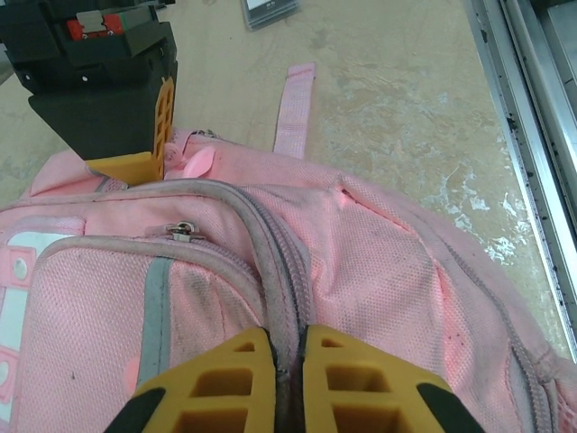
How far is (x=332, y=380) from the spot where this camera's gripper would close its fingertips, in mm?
23

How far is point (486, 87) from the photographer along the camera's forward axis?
0.258 meters

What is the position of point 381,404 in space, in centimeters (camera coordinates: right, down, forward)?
(1.6, 3.2, 5.8)

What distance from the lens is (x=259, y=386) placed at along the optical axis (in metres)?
0.063

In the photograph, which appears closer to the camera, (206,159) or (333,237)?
(333,237)

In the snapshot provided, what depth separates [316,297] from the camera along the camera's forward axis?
0.345 feet

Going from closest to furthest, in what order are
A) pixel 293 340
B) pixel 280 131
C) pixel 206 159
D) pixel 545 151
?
1. pixel 293 340
2. pixel 206 159
3. pixel 545 151
4. pixel 280 131

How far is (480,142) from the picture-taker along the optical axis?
0.247 metres

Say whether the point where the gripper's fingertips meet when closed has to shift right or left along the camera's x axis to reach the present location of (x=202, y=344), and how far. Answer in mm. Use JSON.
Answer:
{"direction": "left", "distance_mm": 26}

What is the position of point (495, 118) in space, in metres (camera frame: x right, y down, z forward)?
(0.151, -0.068, 0.249)

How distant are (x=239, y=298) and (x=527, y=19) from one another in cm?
31.1

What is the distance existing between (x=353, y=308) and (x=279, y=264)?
0.089 feet

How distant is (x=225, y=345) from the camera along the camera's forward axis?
7.9 centimetres

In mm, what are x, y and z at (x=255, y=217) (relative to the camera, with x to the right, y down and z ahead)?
(-9, 1, 109)

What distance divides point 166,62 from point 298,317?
0.497ft

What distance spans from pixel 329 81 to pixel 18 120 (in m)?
0.395

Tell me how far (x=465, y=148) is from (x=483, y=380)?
185mm

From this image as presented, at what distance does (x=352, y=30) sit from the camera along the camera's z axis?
1.034 feet

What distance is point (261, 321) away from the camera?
0.096m

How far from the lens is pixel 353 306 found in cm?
10.5

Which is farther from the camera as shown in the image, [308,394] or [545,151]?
[545,151]

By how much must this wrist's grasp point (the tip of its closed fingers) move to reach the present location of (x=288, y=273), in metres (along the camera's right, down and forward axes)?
(0.000, -0.018, 0.003)

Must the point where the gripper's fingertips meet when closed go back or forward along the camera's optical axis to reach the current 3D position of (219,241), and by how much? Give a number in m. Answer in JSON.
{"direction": "forward", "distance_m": 0.028}

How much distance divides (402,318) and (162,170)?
152 mm

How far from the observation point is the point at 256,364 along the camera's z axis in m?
0.071

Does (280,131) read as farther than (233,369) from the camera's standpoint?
Yes

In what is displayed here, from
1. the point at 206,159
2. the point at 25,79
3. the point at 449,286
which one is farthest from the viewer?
the point at 206,159
